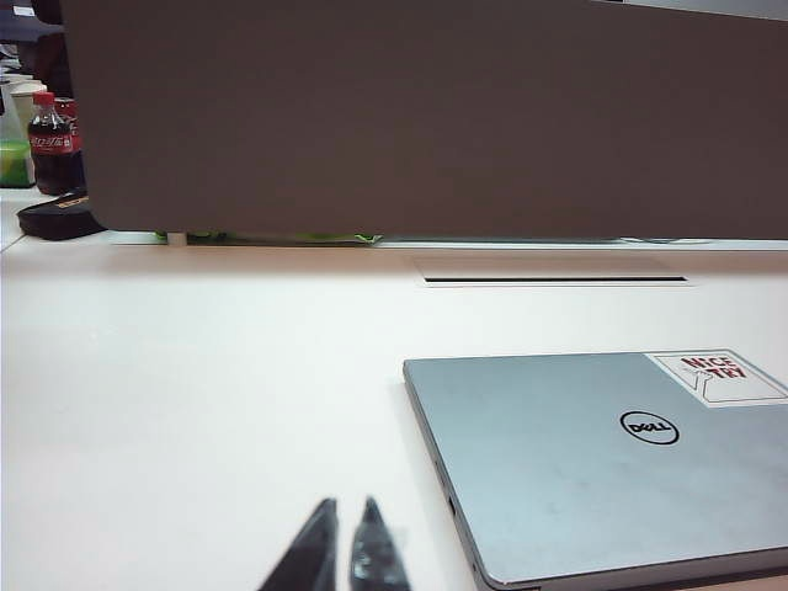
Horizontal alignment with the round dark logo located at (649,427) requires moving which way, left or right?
right

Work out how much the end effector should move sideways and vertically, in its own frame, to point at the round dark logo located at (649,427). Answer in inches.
right by 7.3 in and down by 8.1 in

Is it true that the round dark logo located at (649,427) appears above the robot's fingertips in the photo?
yes

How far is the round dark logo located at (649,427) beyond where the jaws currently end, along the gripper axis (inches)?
9.9 in

